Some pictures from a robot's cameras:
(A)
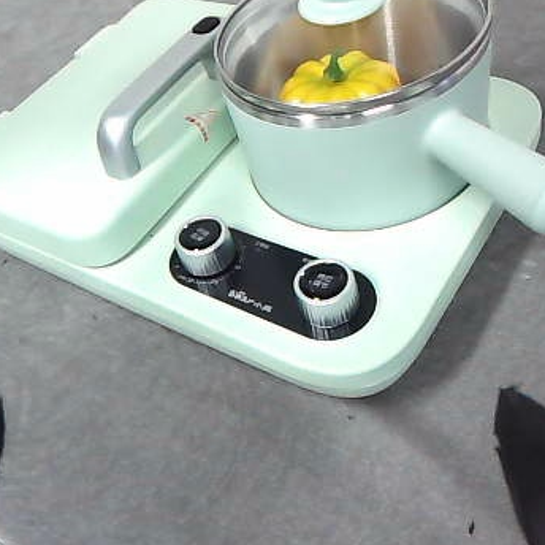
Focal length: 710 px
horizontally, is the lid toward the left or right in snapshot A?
Right
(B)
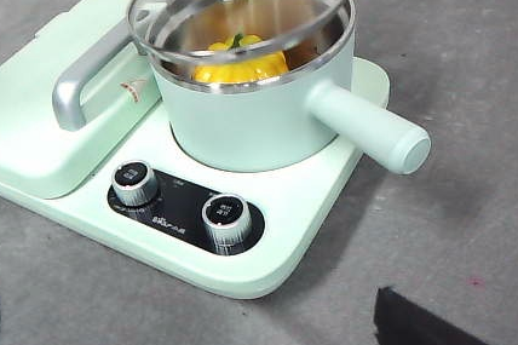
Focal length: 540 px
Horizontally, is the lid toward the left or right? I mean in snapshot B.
Left
